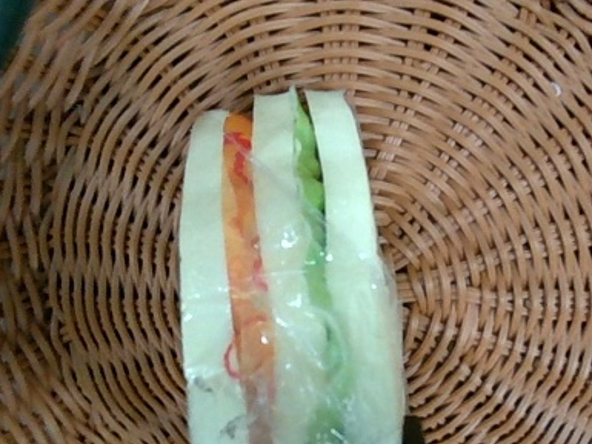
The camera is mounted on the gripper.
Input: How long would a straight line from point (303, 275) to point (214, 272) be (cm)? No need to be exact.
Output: 2 cm.
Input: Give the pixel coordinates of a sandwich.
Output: (285, 369)
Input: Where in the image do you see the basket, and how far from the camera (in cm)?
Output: (589, 185), 18 cm
